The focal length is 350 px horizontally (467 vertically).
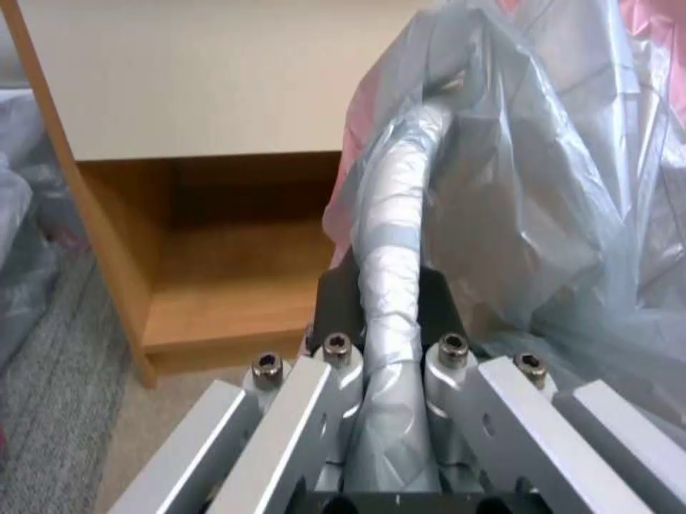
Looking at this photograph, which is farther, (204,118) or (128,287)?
(128,287)

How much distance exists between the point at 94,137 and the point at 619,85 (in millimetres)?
372

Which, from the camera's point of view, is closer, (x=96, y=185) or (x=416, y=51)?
(x=416, y=51)

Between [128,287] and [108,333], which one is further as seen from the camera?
[108,333]

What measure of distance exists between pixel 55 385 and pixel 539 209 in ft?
1.986

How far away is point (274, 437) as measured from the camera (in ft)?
0.233

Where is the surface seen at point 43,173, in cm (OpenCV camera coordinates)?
(-49.6, -10.3, 57.7)

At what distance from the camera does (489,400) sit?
78 mm

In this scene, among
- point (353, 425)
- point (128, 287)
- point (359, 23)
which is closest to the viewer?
point (353, 425)

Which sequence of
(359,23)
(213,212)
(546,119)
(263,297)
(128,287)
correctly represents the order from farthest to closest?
(213,212) > (263,297) > (128,287) > (359,23) > (546,119)

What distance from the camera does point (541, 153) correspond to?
130 millimetres

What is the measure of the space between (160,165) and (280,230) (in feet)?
0.674

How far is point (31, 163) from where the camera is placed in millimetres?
567

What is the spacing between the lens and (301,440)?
2.88 inches

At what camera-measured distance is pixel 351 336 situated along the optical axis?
106 millimetres

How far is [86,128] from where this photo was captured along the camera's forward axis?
305mm

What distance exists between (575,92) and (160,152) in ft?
1.071

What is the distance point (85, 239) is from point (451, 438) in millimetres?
747

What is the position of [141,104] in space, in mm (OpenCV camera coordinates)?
(-174, -99, 302)

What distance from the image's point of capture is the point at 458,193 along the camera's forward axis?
146 millimetres

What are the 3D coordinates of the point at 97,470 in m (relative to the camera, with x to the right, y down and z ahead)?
(-0.298, 0.197, 0.423)

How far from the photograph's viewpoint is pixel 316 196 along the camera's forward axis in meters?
0.671
